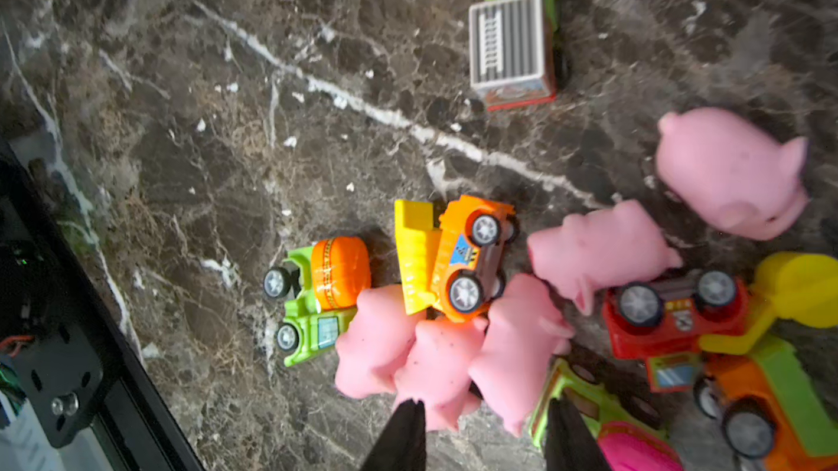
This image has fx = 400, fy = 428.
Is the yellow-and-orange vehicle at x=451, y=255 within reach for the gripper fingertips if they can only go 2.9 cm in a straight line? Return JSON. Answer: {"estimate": false}
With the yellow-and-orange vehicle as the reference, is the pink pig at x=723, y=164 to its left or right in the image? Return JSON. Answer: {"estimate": "right"}
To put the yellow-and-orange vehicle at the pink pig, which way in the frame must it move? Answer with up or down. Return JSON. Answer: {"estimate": "up"}
